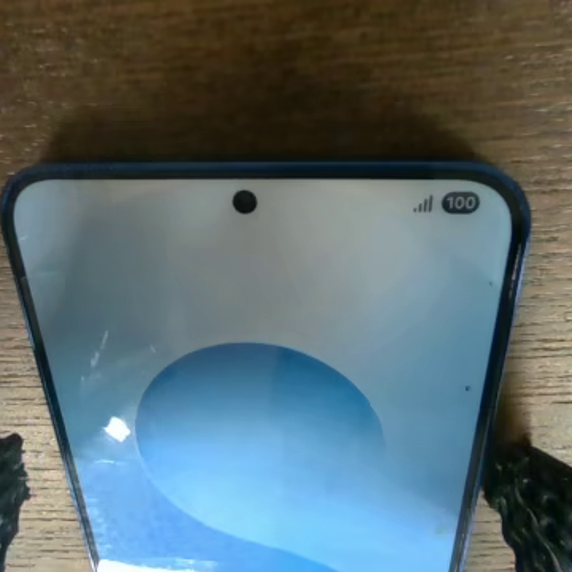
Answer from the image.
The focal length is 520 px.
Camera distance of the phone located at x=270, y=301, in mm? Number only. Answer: 79
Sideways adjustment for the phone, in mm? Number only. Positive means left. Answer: -1
